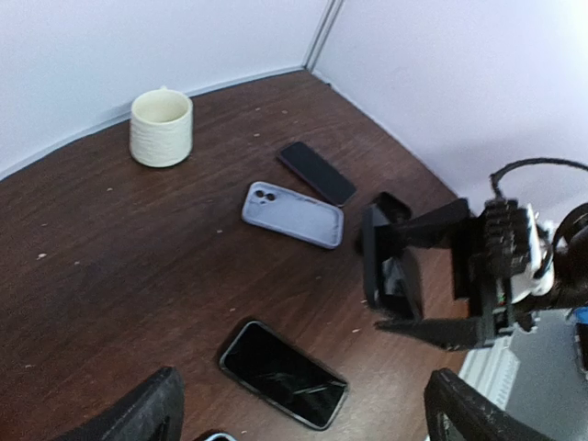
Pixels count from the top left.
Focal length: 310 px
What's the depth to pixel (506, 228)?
13.8 cm
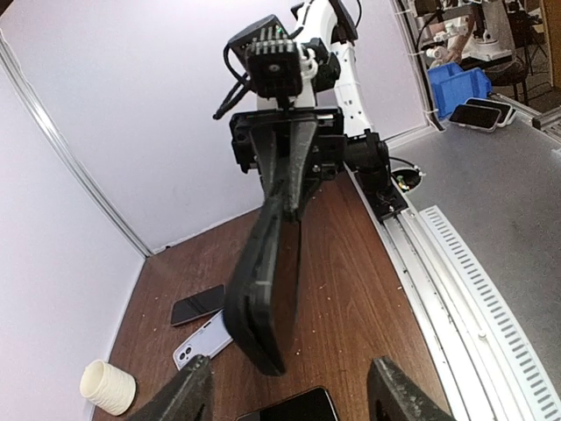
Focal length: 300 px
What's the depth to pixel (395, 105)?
73.0 cm
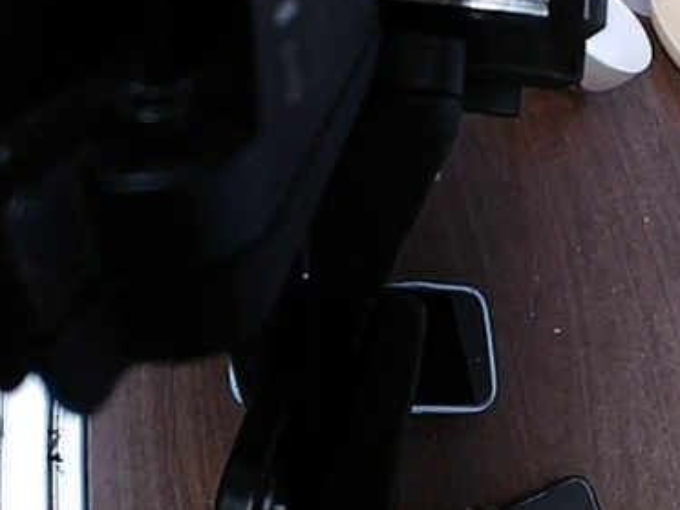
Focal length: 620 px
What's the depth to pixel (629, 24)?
48.7 cm
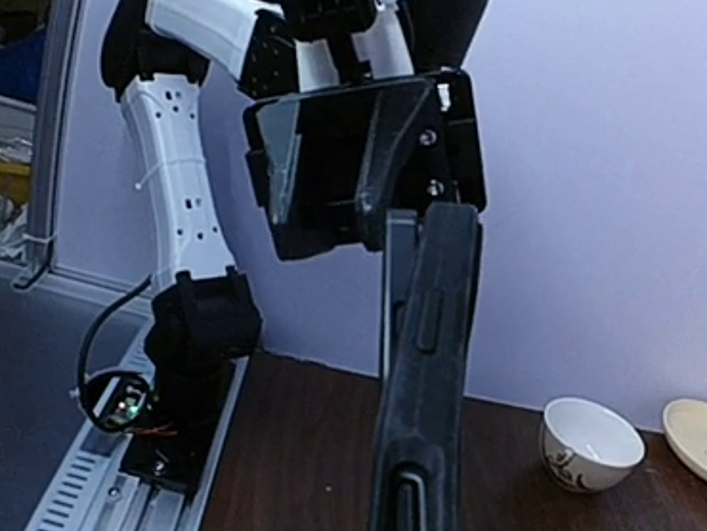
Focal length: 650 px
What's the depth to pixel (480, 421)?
71.5 cm
